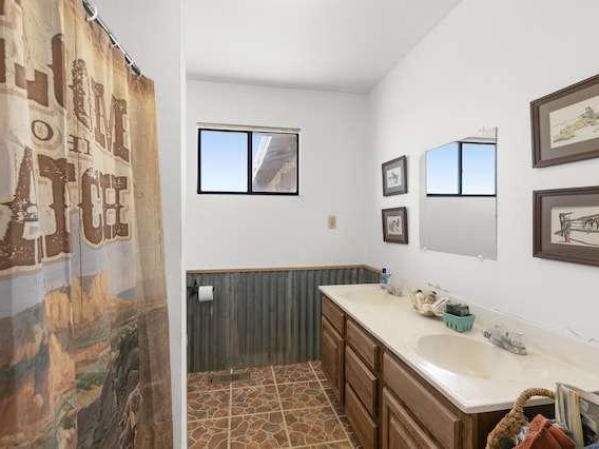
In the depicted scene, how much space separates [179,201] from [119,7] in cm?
81

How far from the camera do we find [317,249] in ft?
9.19

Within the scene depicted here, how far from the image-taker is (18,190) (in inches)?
17.5

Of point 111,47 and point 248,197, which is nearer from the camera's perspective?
point 111,47

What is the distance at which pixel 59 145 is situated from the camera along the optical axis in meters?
0.58

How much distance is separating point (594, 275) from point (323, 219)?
196 cm

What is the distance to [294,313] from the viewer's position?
2.73 m

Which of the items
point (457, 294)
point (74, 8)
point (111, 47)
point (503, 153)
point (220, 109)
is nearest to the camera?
point (74, 8)

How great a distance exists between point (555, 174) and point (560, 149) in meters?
0.10

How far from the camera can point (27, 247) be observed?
458 millimetres

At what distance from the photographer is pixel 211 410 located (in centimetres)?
204

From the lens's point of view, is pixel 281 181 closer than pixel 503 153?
No

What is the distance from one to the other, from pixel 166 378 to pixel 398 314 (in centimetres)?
129

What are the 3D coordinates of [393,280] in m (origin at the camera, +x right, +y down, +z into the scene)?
(0.75, 0.45, 2.26)

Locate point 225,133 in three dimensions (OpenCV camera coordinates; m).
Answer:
(-0.73, -0.89, 2.68)

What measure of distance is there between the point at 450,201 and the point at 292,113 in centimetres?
168

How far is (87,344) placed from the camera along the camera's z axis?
73cm

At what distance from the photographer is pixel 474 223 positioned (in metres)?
1.62

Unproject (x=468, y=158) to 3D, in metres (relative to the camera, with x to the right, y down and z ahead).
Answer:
(0.97, -0.38, 1.65)

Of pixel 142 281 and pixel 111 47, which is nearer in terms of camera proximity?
pixel 111 47

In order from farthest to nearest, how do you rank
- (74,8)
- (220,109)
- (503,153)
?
(220,109), (503,153), (74,8)

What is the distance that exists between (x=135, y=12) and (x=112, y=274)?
107cm

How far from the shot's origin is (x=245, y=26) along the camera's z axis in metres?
1.86
